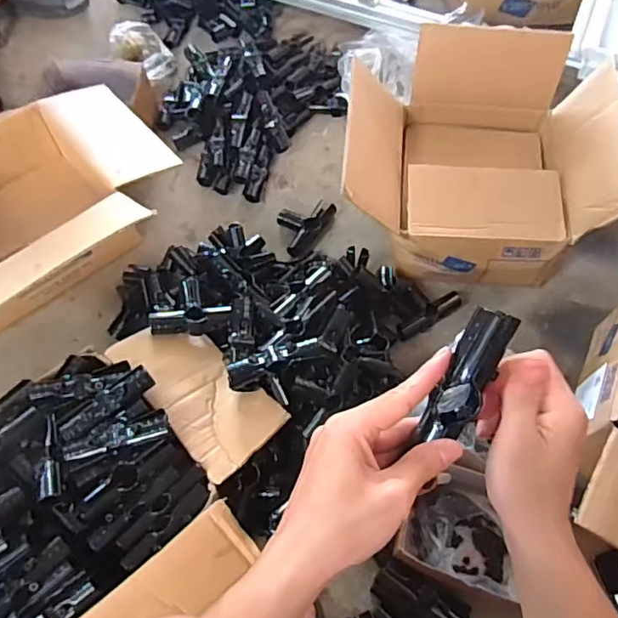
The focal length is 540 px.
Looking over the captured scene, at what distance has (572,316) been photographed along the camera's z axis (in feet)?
3.259

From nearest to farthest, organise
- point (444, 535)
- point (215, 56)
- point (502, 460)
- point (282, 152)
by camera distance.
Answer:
point (502, 460)
point (444, 535)
point (282, 152)
point (215, 56)

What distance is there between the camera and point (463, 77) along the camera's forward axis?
1.069 m

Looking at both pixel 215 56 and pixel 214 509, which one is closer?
pixel 214 509

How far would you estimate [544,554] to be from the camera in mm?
336

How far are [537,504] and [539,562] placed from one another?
0.137ft

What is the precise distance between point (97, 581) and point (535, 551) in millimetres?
526

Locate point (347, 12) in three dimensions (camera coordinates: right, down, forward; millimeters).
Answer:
(88, -642, 1262)

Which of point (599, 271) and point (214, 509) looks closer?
point (214, 509)

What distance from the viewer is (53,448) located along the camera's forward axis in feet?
2.243

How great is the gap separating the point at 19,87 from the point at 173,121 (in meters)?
0.375

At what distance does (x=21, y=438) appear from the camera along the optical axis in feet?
2.258

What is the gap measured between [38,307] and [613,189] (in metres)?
0.982

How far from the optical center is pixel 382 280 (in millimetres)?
964

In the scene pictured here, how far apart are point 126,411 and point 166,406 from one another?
0.183 ft

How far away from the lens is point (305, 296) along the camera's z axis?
0.854 meters

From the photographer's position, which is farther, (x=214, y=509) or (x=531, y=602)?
(x=214, y=509)

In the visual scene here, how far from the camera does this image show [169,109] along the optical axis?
122.9cm

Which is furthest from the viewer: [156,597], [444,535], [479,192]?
[479,192]

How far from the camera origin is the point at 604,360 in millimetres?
769

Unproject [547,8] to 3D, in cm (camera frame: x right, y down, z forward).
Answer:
(58.0, -71.7, 136.1)

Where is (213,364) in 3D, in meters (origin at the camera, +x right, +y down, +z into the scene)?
(-0.139, 0.085, 0.803)

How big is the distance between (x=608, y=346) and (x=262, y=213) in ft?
2.180
